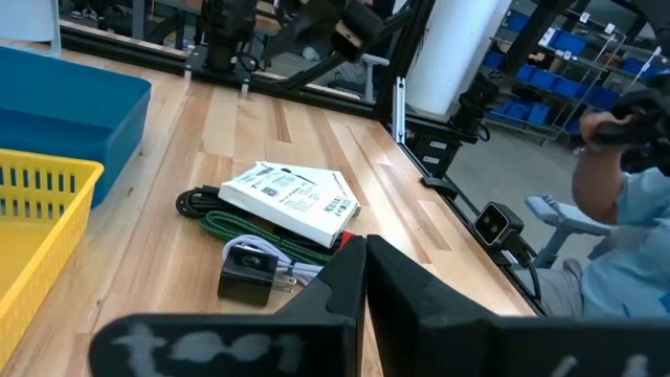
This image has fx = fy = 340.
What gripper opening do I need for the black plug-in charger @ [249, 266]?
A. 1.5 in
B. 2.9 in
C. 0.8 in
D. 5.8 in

A

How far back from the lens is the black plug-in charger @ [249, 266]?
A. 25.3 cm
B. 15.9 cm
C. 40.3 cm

A

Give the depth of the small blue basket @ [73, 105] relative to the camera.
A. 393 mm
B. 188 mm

A

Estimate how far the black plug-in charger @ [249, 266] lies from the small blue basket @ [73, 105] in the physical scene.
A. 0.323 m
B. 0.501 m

A

